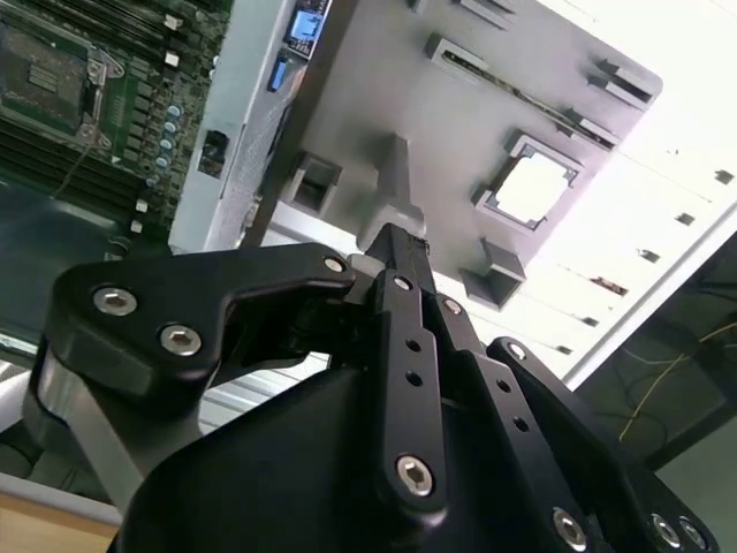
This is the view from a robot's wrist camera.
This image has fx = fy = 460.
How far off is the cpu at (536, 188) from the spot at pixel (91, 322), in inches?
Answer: 13.1 inches
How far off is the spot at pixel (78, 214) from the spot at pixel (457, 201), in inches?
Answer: 12.1 inches
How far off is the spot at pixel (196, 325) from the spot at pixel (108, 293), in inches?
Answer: 0.6 inches
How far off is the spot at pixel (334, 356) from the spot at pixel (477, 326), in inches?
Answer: 13.7 inches
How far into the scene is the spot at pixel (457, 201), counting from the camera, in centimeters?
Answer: 36.6 centimeters from the camera.
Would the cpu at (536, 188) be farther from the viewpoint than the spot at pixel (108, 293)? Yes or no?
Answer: yes
